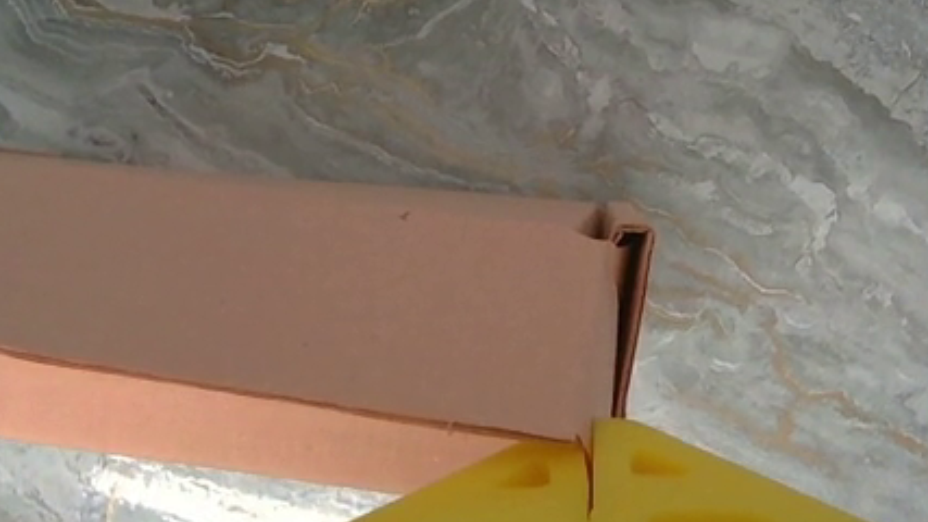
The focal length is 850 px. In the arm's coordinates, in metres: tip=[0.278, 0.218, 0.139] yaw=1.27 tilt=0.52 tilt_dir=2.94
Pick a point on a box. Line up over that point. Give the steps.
Box: pixel (340, 333)
Spot straight below the gripper: (617, 323)
Gap right in the image ≈ -0.029 m
Gap up in the image ≈ 0.015 m
Image right, in the arm's axes = (cos(yaw), sin(yaw)) = (cos(1.27), sin(1.27)) = (0.296, 0.955)
Image up, in the arm's axes = (-sin(yaw), cos(yaw)) = (-0.955, 0.296)
Move = gap right * image right + gap up * image up = -0.029 * (0.296, 0.955) + 0.015 * (-0.955, 0.296) = (-0.023, -0.023) m
New position = tip + move = (0.278, 0.218) + (-0.023, -0.023) = (0.255, 0.195) m
Distance to move = sqrt((-0.023)^2 + (-0.023)^2) = 0.033 m
Lined up before the move (within 0.02 m)? 0.033 >= 0.02, so no
